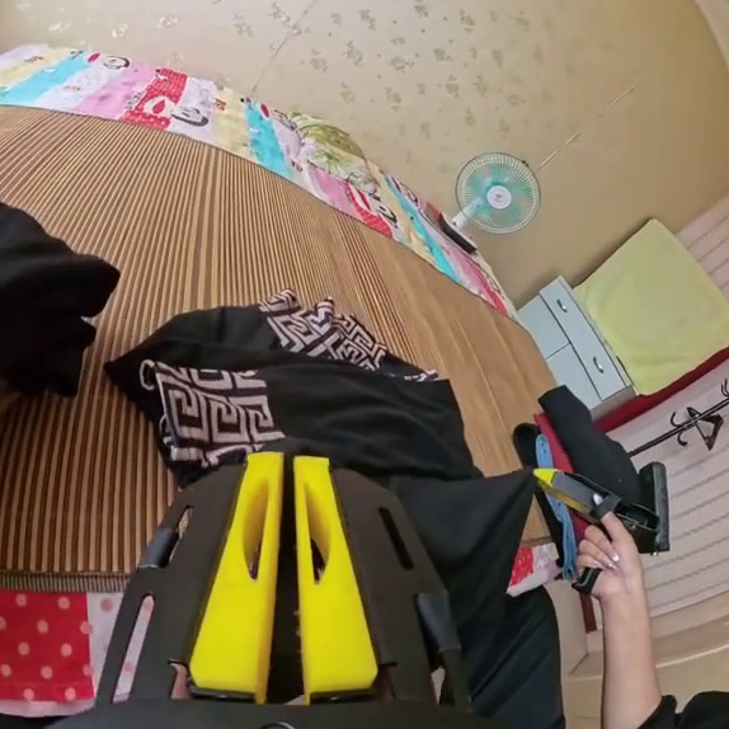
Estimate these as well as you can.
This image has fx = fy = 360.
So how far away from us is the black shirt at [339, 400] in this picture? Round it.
43 centimeters
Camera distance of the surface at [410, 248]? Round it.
118 centimeters
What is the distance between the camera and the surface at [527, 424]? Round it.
85 centimeters
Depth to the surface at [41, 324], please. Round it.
18 centimeters
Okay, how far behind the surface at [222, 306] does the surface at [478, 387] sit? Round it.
44 centimeters
